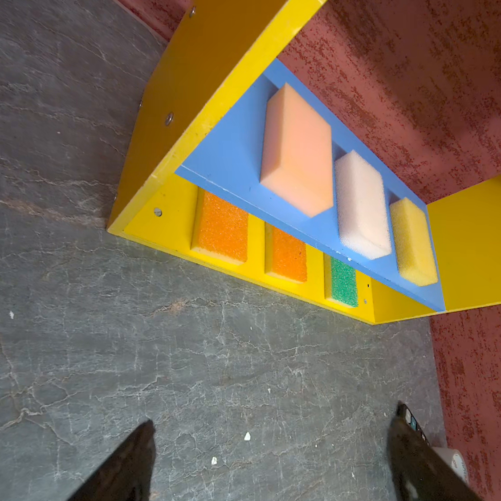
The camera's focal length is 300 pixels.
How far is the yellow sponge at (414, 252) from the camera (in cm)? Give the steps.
True span ≈ 12.3 cm
Opposite edges: (404, 198), (420, 285)
Apparent span = √((420 − 404)² + (285 − 198)²) = 88 px
Distance = focal length × true span / apparent span = 300 × 12.3 / 88 = 41.9 cm
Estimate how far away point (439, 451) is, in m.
0.628
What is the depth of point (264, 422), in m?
0.382
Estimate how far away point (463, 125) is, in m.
0.557
